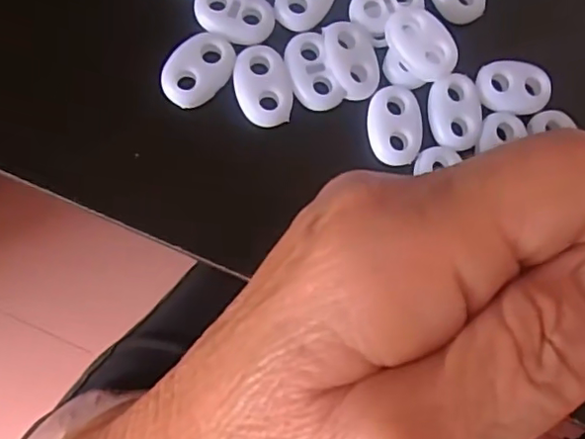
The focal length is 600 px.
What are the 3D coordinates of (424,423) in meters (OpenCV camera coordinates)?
(0.019, 0.030, 0.086)

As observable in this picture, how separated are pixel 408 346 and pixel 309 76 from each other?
0.097 metres

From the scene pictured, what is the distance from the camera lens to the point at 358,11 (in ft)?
0.563

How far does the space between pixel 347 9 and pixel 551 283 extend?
106 mm

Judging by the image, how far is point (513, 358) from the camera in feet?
0.300

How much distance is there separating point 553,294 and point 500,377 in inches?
0.72

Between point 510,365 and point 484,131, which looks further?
point 484,131

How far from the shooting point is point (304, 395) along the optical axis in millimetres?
89

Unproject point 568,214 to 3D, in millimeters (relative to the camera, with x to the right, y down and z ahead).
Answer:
(46, -1, 97)

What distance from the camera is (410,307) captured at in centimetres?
9.0

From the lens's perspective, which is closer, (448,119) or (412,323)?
(412,323)

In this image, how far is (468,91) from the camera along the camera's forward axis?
0.171 metres

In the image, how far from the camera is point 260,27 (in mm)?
169

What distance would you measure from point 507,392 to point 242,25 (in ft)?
0.399

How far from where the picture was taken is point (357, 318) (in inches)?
3.55

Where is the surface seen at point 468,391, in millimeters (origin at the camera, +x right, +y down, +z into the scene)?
(27, 26, 89)

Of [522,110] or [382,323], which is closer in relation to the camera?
[382,323]

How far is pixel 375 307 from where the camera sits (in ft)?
0.296

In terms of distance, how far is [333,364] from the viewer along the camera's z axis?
0.090 meters
